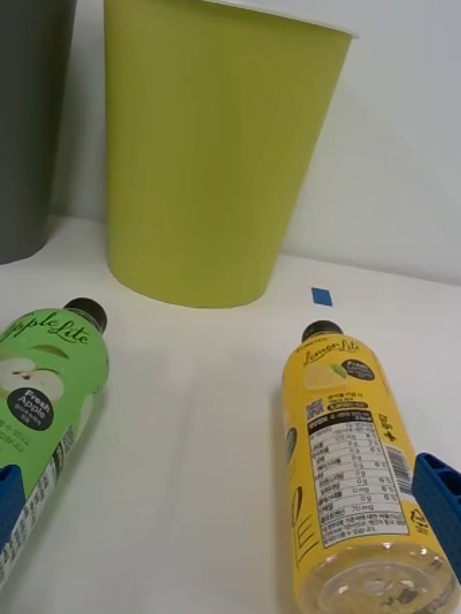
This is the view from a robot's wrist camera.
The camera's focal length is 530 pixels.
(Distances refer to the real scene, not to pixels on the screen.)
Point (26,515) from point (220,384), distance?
Approximately 18.4 cm.

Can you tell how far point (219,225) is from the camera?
Approximately 42.0 cm.

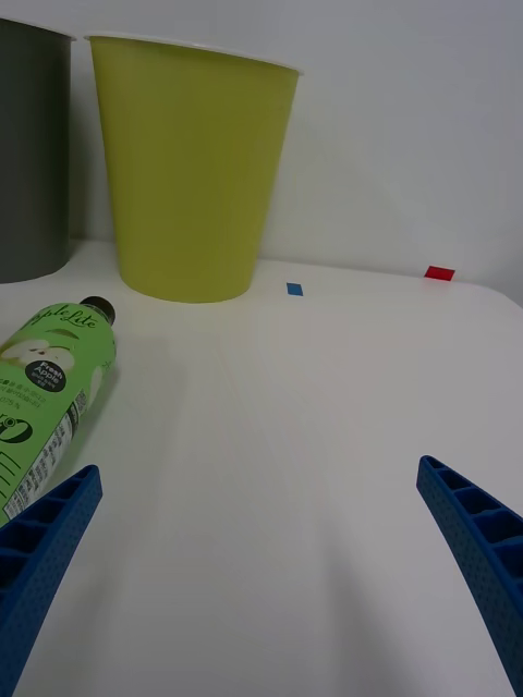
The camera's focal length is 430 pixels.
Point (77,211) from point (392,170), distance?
Approximately 42.0 cm.

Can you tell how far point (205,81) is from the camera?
Approximately 33.8 cm.

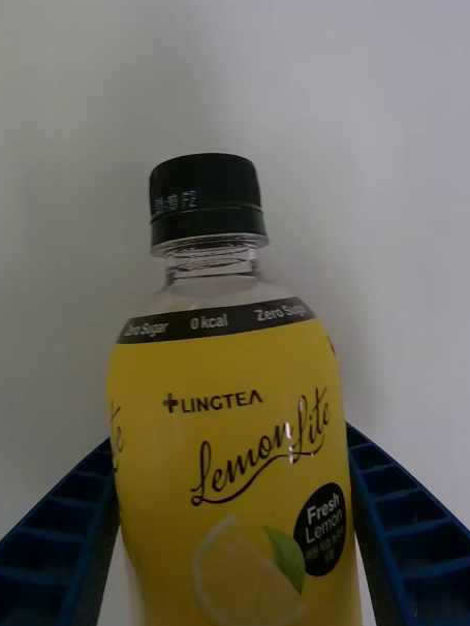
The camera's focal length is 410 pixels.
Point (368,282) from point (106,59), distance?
Approximately 12.3 cm.

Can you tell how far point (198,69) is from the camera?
Approximately 14.3 cm.

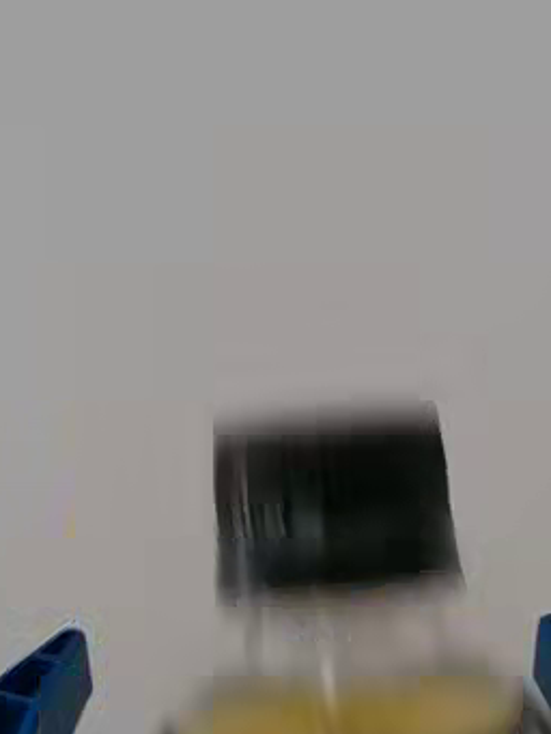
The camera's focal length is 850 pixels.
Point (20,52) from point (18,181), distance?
Approximately 4.6 cm.

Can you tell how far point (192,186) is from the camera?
Approximately 28.3 cm.

